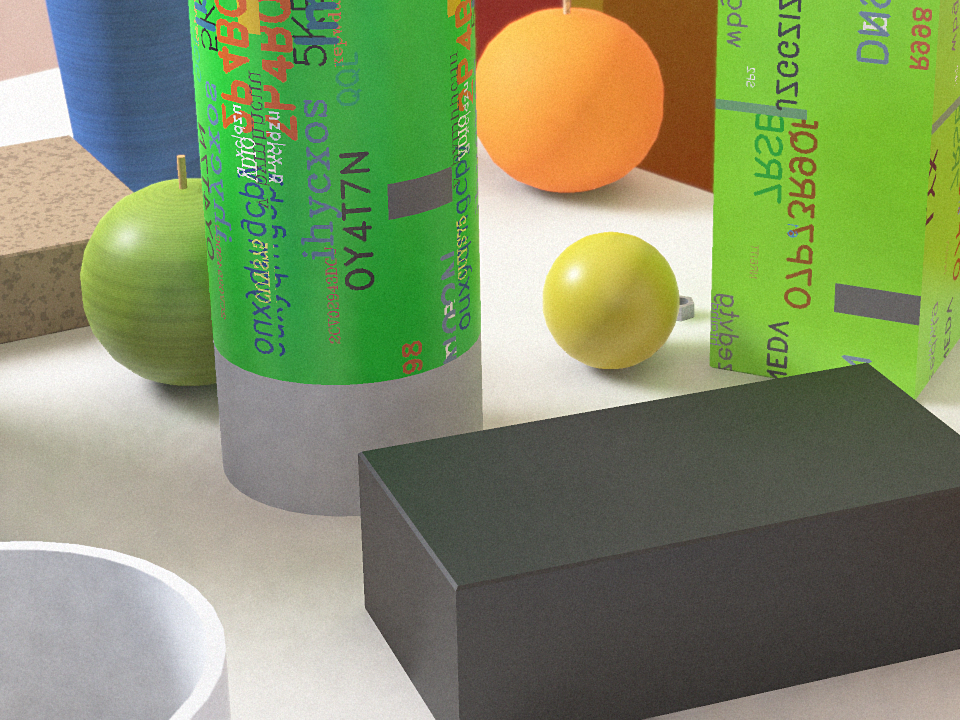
### Please identify which of the ball at (610, 300) and pixel (482, 692) is nearest the camera.
Pixel (482, 692)

### So how far away from us is pixel (412, 335) in this picture (inches)?
24.3 inches

### what is distance of pixel (748, 46) to the camera
Measure in inches.
26.4 inches

### Depth check: which is nearer the camera, pixel (284, 534) or pixel (81, 713)?
Pixel (81, 713)

### How far do you reckon pixel (412, 335) is from the ball at (610, 300) (inches)?
3.8 inches

### Farther one, pixel (618, 603) or pixel (581, 260)?
Pixel (581, 260)

